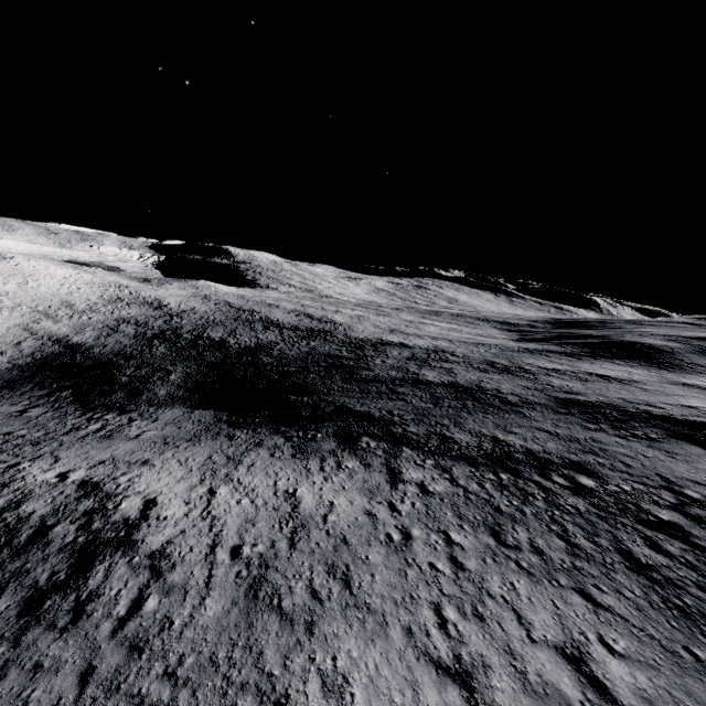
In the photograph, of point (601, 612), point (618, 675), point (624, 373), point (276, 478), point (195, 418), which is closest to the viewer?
point (618, 675)

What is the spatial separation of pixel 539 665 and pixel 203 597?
9.54 meters

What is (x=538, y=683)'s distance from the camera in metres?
8.52

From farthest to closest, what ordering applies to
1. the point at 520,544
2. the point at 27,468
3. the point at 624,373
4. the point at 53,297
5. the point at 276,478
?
1. the point at 53,297
2. the point at 624,373
3. the point at 27,468
4. the point at 276,478
5. the point at 520,544

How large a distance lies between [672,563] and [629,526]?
2.17 m

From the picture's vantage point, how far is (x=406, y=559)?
502 inches

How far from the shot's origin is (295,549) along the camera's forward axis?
13.2 m

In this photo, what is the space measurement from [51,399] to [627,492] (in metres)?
53.2

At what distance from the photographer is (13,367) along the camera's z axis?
51406 mm

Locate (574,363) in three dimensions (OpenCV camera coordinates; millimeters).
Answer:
(35734, 1693, 57031)

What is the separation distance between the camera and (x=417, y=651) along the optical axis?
9227 millimetres

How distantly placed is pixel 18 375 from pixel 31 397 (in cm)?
1260

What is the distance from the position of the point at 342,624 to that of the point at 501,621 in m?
4.62

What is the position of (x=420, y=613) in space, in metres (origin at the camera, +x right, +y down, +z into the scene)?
(2.00, 7.70, 10.42)

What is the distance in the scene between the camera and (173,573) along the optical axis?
470 inches

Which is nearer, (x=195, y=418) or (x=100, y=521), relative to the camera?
(x=100, y=521)

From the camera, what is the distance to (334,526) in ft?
48.5

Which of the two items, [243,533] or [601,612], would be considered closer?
[601,612]

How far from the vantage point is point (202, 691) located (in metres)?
8.07

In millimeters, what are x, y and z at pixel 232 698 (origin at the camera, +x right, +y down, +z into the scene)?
(-2712, 7765, 7926)

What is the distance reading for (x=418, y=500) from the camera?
55.7ft

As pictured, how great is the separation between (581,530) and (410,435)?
12556mm

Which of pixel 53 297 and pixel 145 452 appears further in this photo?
pixel 53 297
